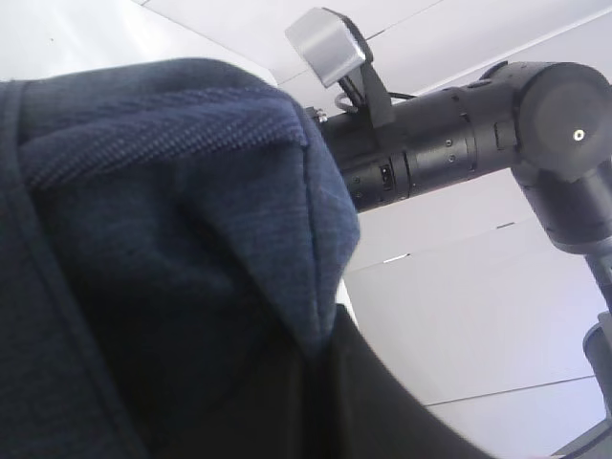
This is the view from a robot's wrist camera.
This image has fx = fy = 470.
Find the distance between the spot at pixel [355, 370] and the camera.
85 millimeters
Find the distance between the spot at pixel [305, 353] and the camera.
92 millimeters
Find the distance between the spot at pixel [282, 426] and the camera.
69 millimeters
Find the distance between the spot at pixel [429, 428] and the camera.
68 millimeters
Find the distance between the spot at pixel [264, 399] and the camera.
76 millimeters
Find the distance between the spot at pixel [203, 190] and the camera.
93 millimeters
